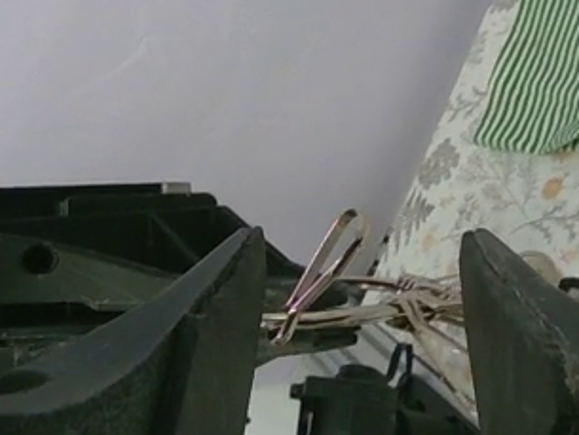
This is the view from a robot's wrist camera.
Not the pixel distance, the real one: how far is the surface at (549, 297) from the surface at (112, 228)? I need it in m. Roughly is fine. 0.16 m
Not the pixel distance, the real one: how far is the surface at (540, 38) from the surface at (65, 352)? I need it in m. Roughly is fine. 0.65 m
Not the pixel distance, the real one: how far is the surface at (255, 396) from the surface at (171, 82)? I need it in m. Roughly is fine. 0.36 m
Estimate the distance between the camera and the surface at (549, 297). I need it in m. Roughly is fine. 0.10 m
